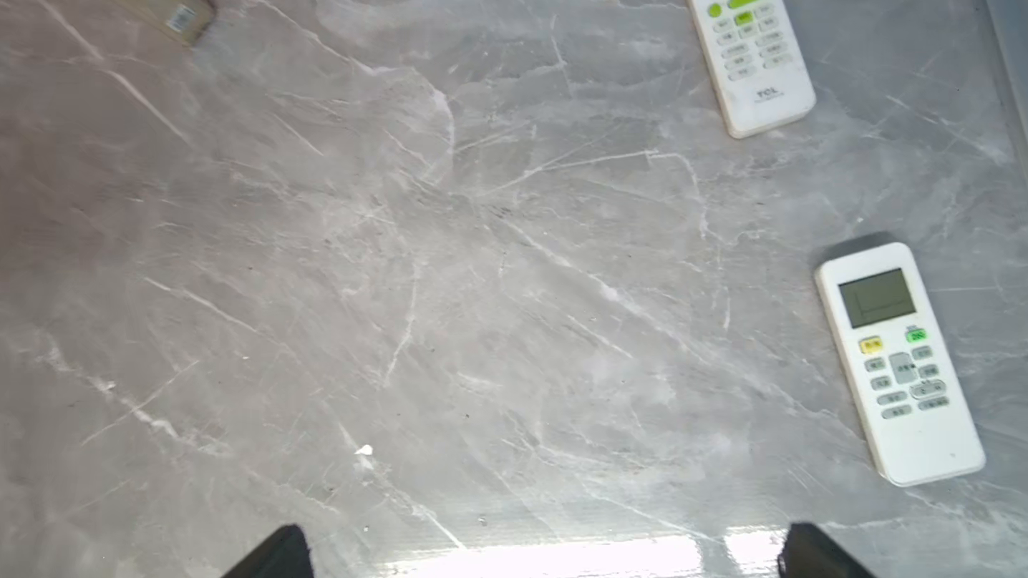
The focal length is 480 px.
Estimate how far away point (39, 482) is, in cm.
42.5
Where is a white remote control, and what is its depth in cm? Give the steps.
Location: (900, 372)
Endpoints: (850, 383), (946, 351)
Size in the image = √((946 − 850)² + (383 − 351)²) = 101 px
True size ≈ 5.8 cm
Distance from the camera = focal length × true size / size in the image = 480 × 5.8 / 101 = 27.6 cm
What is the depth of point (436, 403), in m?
0.361
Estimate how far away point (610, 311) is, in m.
0.344
